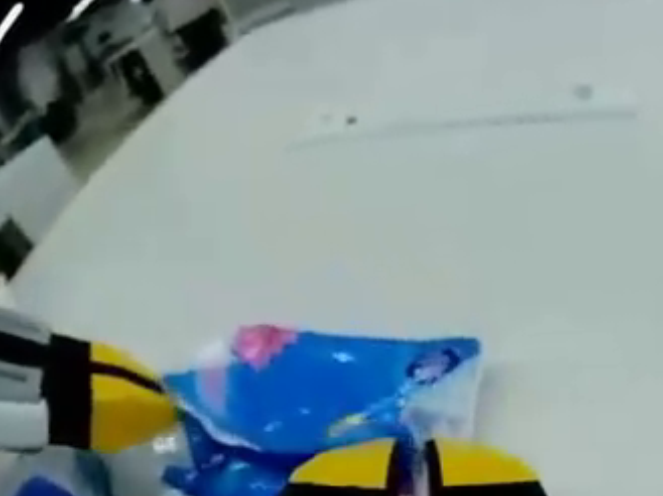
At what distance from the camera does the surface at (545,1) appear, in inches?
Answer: 17.3 in
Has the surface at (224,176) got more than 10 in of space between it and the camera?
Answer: yep
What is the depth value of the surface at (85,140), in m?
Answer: 4.284 m
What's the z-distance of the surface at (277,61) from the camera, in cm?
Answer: 62.5 cm
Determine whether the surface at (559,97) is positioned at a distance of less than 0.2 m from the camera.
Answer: nope
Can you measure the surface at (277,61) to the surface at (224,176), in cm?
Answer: 32.5 cm
